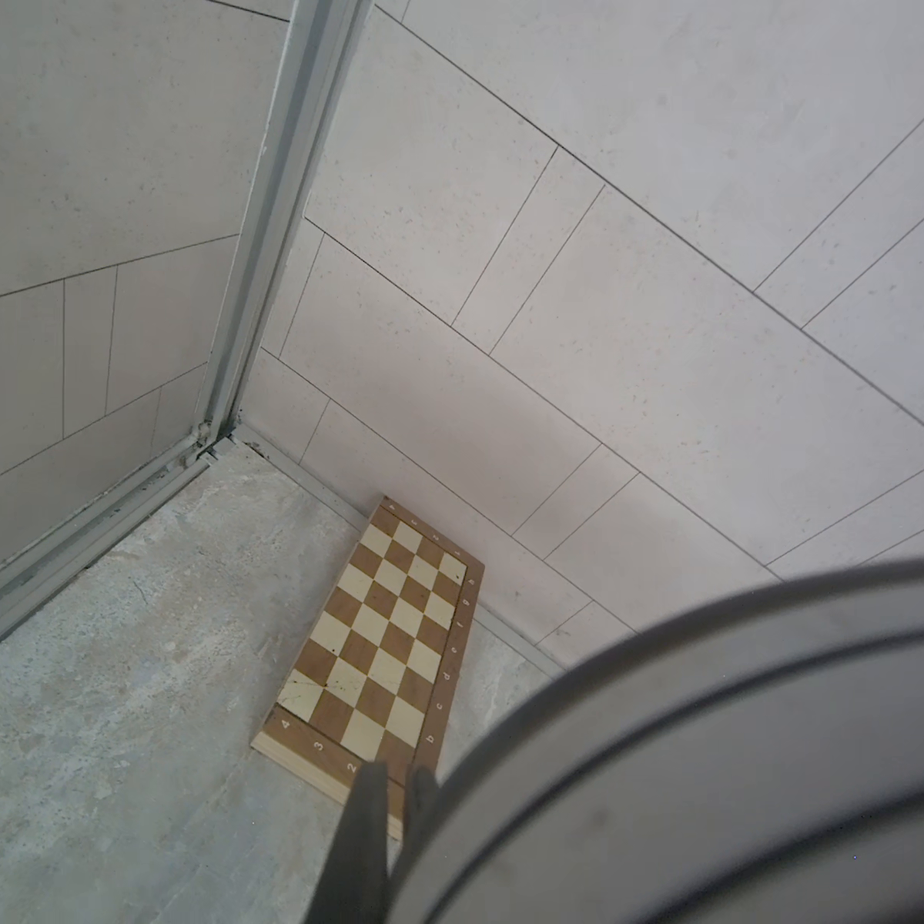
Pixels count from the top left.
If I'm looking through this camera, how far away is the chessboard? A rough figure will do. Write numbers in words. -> Thirty-seven centimetres.
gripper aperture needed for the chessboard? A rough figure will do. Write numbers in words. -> Twelve centimetres.
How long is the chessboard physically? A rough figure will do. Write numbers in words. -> Twenty-four centimetres.
